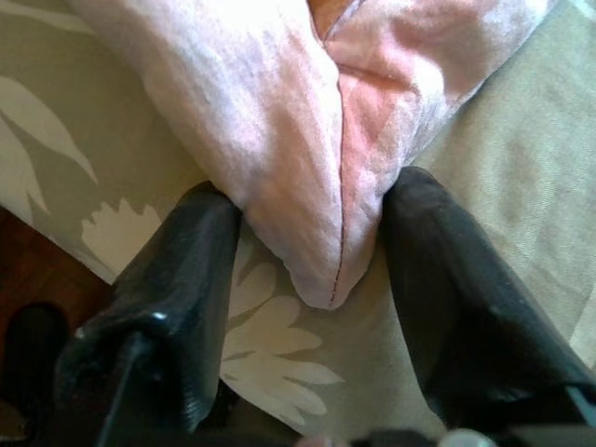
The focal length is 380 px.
estimated depth of the spot at pixel (x=378, y=173): 0.081 metres
depth reading for the spot at pixel (x=234, y=380): 0.130 metres
the spot at pixel (x=397, y=29) camera range: 0.077 metres
the spot at pixel (x=142, y=115) z-depth: 0.095 metres
camera-to-spot at pixel (x=59, y=243) distance: 0.135 metres
depth of the spot at pixel (x=124, y=277): 0.061 metres
